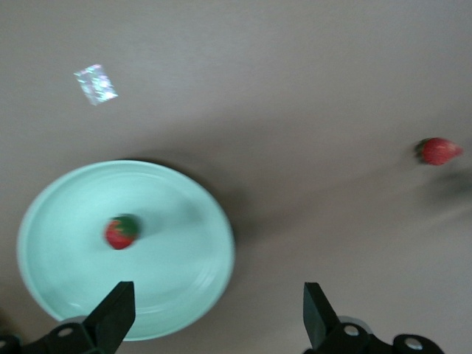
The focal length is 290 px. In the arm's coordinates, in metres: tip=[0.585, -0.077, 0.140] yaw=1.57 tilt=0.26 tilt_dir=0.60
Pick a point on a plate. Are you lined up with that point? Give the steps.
Plate: pixel (169, 258)
Spot straight below the gripper: (208, 206)
Error right in the image ≈ -0.044 m
Error up in the image ≈ -0.063 m
Image right, in the arm's axes = (cos(yaw), sin(yaw)) = (cos(1.57), sin(1.57)) = (0.001, 1.000)
Image up, in the arm's axes = (-sin(yaw), cos(yaw)) = (-1.000, 0.001)
Move = error right * image right + error up * image up = -0.044 * (0.001, 1.000) + (-0.063) * (-1.000, 0.001) = (0.063, -0.044) m
New position = tip + move = (0.585, -0.077) + (0.063, -0.044) = (0.648, -0.121) m
Length of the move = sqrt(0.063^2 + (-0.044)^2) = 0.077 m
Lined up (within 0.02 m)? 0.077 >= 0.02, so no
